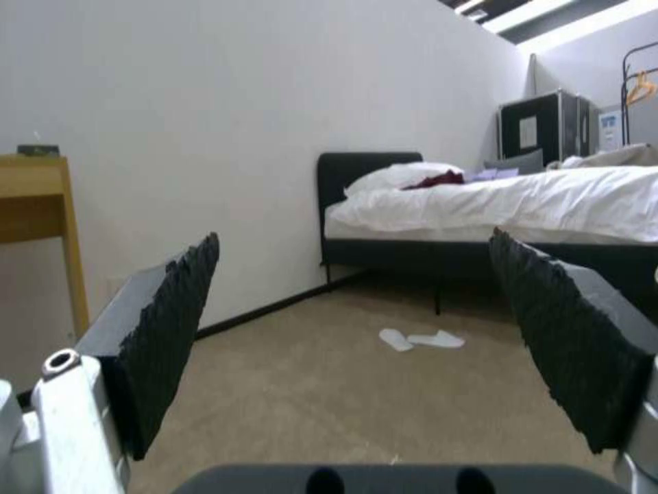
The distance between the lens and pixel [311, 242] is 262.4 centimeters.
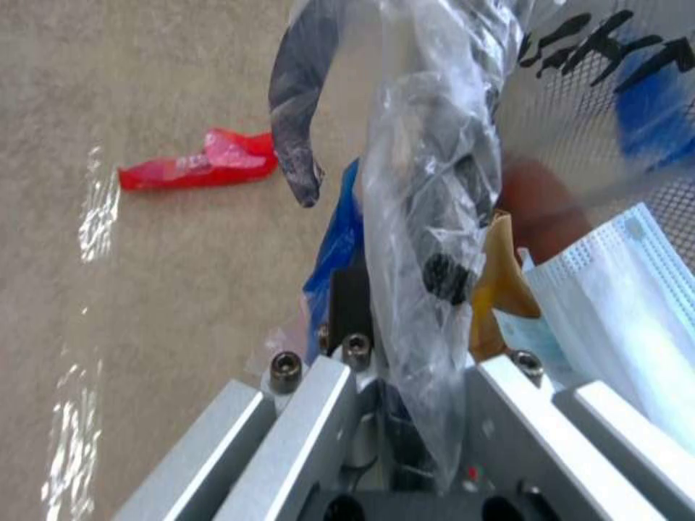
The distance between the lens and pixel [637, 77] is 15.2 centimeters.
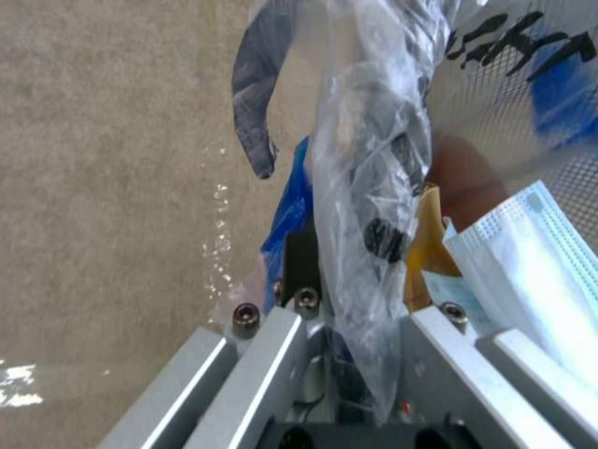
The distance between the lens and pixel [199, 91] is 60.0 centimeters.
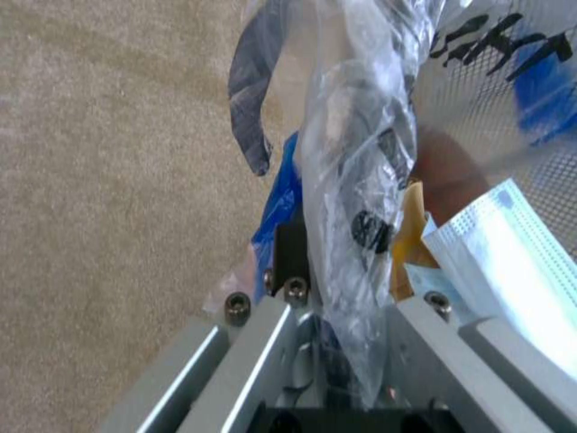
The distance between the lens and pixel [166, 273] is 40.0 centimeters.
